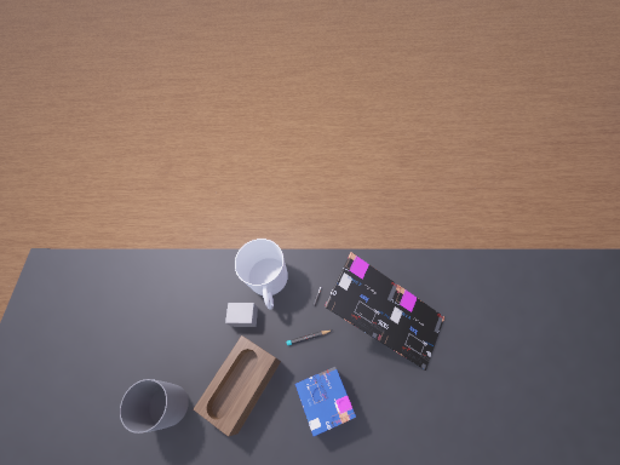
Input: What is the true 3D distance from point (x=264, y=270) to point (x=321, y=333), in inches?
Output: ~7.4 inches.
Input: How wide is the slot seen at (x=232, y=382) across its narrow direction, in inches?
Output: ~1.6 inches.
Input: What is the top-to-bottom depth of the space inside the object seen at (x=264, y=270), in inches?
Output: ~3.6 inches.
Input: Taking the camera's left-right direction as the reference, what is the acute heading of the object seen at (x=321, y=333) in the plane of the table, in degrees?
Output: ~15°.
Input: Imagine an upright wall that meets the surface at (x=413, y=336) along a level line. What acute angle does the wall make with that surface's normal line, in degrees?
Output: ~32°.
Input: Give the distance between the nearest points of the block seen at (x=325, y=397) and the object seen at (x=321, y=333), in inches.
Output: ~2.7 inches.
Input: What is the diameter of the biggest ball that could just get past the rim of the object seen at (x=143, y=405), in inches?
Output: ~3.1 inches.
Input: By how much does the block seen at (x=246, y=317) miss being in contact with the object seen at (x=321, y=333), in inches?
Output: ~2.9 inches.
